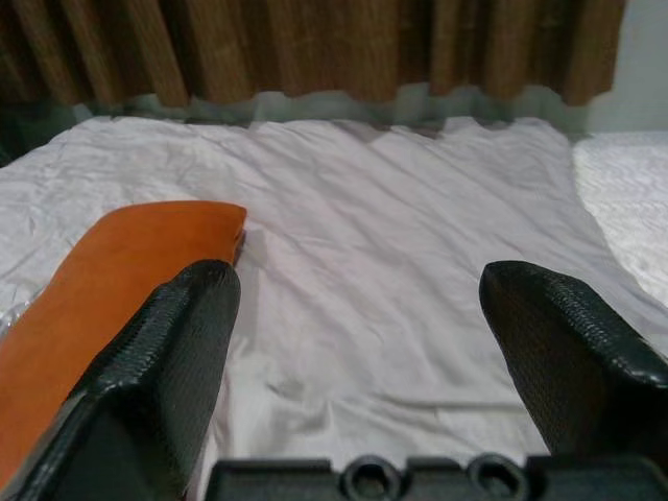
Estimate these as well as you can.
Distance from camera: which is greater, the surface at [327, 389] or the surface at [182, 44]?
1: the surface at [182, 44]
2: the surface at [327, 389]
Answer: 1
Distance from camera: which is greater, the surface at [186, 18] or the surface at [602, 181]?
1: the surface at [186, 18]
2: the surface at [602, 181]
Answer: 1
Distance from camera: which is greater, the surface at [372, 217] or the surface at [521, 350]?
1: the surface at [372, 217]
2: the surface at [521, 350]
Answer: 1
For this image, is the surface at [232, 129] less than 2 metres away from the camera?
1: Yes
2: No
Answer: 1
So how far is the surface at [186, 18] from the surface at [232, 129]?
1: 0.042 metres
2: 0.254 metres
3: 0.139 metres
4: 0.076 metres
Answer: 2
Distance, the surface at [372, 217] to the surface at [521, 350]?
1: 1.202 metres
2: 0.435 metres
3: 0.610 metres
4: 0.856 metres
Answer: 3
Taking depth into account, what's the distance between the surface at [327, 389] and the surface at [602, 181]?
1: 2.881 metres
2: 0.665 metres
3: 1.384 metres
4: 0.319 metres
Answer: 2
